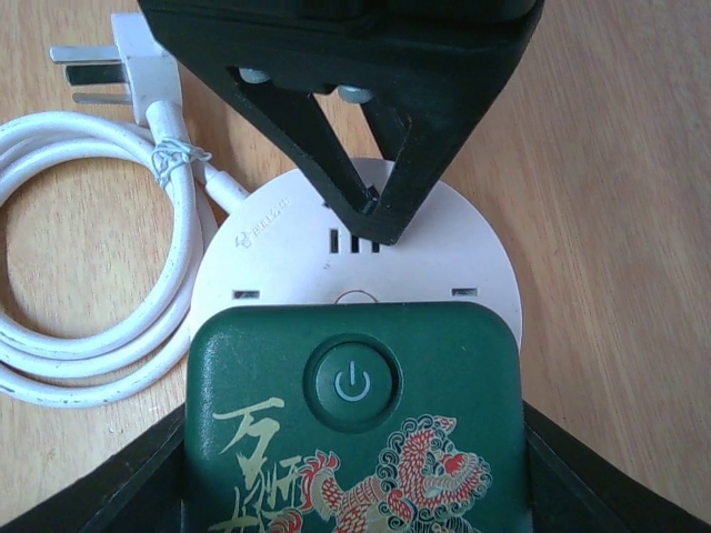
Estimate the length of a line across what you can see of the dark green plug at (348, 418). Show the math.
Real size ≈ 5.5 cm
Endpoints: (187, 418), (522, 418)
Size in pixels = 522 − 187 = 335 px
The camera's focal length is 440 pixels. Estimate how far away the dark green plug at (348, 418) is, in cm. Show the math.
Depth = focal length × real size / size in pixels = 440 × 5.5 / 335 = 7.2 cm
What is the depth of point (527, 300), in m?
0.161
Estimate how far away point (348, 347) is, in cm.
7.0
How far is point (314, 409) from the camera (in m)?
0.069
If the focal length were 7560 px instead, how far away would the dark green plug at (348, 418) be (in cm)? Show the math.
Depth = focal length × real size / size in pixels = 7560 × 5.5 / 335 = 124.1 cm
